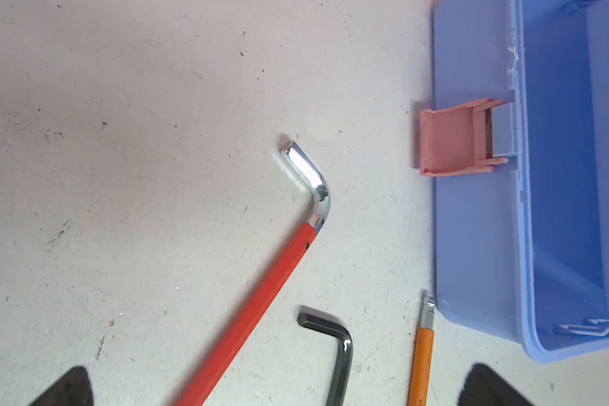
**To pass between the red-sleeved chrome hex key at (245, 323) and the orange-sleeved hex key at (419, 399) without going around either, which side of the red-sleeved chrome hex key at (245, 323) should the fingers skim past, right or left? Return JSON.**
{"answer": "right"}

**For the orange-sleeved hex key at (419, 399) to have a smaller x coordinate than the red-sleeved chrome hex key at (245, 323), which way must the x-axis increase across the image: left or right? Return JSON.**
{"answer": "left"}

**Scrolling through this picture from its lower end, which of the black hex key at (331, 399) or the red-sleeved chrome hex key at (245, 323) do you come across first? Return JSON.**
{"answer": "the black hex key"}

